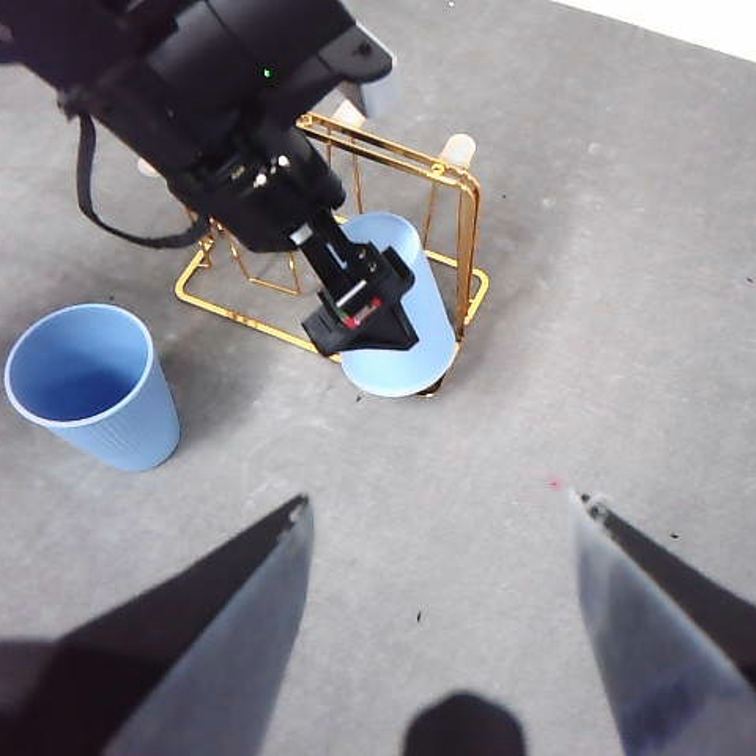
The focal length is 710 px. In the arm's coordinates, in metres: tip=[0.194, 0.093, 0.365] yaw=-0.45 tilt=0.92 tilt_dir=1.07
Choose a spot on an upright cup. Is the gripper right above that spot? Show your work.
Upright cup: at (88, 383)
Spot straight below the gripper: (406, 719)
Gap right in the picture ≈ -0.224 m
Gap up in the picture ≈ 0.196 m
Picture right, in the arm's axes = (cos(yaw), sin(yaw)) = (cos(-0.45), sin(-0.45)) = (0.900, -0.435)
Picture up, in the arm's axes = (-sin(yaw), cos(yaw)) = (0.435, 0.900)
Move = gap right × picture right + gap up × picture up = -0.224 × (0.900, -0.435) + 0.196 × (0.435, 0.900) = (-0.116, 0.274) m
New position = tip + move = (0.194, 0.093) + (-0.116, 0.274) = (0.078, 0.367) m
Length of the move = √((-0.116)² + 0.274²) = 0.298 m
Lined up (within 0.02 m)? 0.298 ≥ 0.02, so no
